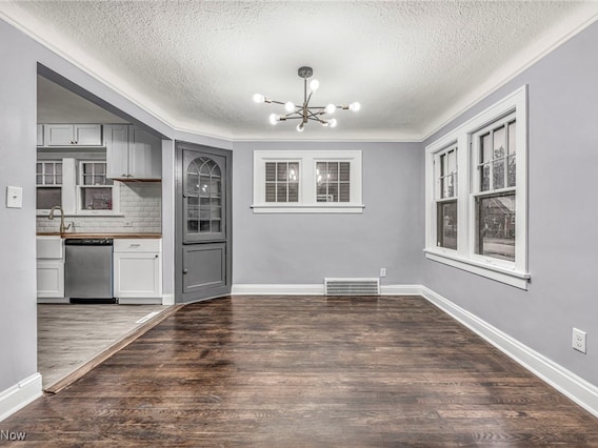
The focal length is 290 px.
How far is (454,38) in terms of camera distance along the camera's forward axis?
6.99 feet

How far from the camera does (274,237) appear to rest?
4.50 meters

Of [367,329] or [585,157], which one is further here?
[367,329]

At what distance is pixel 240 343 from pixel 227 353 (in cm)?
23

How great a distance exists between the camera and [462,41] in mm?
2167

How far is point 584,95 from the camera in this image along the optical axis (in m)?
1.79

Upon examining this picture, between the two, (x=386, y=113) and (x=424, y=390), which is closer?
(x=424, y=390)

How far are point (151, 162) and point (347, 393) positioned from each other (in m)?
3.91

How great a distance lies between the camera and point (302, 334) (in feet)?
9.61

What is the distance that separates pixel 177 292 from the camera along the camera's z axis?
13.2 ft

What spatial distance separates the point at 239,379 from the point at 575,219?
251cm

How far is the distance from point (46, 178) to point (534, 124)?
6.22 m

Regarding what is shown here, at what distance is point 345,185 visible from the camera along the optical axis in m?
4.54

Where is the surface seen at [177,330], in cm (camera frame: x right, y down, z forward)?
(-127, 112, 307)

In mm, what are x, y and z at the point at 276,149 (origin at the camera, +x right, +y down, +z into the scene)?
(-344, -1140, 4480)

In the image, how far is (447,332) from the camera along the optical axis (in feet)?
9.67

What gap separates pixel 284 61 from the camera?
2.46 meters

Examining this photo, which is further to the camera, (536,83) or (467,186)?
(467,186)

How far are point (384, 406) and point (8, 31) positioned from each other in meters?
3.26

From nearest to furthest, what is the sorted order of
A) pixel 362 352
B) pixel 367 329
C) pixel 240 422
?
pixel 240 422 < pixel 362 352 < pixel 367 329

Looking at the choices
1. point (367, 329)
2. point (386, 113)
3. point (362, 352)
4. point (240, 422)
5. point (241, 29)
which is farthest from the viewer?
point (386, 113)

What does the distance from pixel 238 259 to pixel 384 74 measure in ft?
10.4

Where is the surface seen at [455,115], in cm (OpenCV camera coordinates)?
(184, -128, 339)
